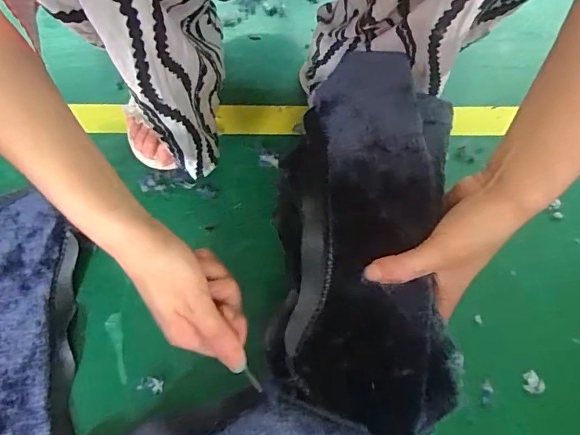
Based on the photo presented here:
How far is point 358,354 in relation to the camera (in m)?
0.324

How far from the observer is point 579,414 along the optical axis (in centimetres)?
46.1

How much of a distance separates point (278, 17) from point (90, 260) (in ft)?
1.503

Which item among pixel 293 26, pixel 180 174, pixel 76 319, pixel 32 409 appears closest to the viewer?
pixel 32 409

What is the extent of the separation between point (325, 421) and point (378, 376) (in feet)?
0.156

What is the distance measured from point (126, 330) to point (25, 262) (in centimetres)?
12.4

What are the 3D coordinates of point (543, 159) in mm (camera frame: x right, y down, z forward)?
(162, -38, 296)

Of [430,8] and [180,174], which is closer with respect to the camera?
[430,8]

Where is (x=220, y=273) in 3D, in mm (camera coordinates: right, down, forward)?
(-55, 43, 346)

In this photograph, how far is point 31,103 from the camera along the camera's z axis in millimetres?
300

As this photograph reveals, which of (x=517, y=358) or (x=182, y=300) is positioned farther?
(x=517, y=358)

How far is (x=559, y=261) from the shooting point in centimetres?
52.9

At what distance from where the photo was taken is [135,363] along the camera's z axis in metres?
0.440

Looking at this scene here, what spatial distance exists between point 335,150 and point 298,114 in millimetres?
244

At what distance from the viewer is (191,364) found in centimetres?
44.6

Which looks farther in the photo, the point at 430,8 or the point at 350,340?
the point at 350,340

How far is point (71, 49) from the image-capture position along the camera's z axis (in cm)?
55.0

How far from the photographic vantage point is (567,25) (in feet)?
0.975

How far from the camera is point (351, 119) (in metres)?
0.363

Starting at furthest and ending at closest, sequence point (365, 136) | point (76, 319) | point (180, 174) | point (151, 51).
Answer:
point (180, 174)
point (76, 319)
point (365, 136)
point (151, 51)

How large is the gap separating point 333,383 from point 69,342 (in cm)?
27.1

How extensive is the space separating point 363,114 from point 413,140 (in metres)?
0.047

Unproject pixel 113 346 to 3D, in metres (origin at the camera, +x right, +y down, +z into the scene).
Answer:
(-0.178, 0.128, 0.445)
